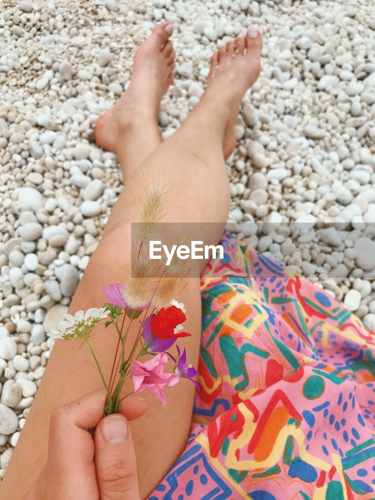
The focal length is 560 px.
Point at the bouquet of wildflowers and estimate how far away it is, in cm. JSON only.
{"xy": [140, 312], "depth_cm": 39.4}
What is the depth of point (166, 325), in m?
0.359
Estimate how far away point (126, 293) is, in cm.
39.1
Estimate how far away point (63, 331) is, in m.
0.376
